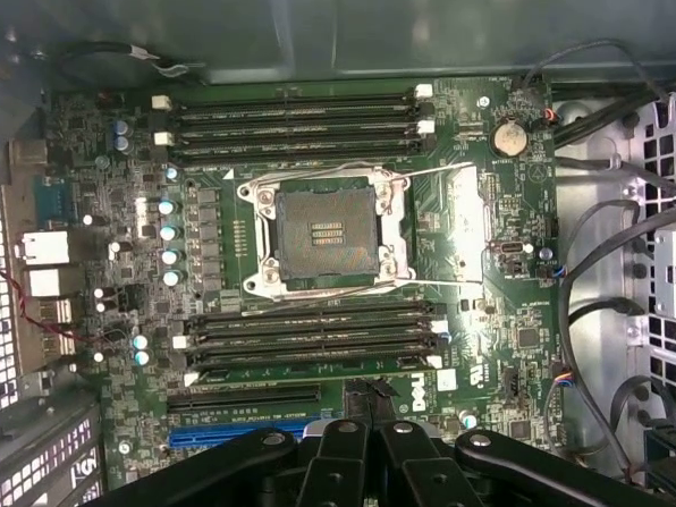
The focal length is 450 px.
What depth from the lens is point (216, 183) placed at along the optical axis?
26.5 cm

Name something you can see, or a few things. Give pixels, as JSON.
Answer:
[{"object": "motherboard", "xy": [463, 262]}]

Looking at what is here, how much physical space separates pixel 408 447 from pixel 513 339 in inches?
7.92

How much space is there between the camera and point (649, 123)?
27.5cm

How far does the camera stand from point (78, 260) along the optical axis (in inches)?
9.66

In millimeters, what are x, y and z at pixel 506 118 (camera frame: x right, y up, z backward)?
(100, 80, -263)

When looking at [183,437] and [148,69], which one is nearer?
[148,69]

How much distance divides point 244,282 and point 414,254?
10.3cm

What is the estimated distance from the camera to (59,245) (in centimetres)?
23.6

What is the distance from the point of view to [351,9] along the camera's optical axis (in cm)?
19.0

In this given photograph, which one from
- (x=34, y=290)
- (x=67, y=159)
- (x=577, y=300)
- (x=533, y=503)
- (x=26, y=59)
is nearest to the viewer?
(x=533, y=503)

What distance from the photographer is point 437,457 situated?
93mm

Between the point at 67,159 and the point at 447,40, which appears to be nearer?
the point at 447,40

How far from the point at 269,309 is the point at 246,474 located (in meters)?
0.178

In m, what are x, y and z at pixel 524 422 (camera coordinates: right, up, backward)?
(0.117, -0.106, -0.276)

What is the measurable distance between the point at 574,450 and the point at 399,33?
269 millimetres

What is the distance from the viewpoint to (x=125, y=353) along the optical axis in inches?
10.46

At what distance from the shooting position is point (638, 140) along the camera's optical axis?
28.5 cm
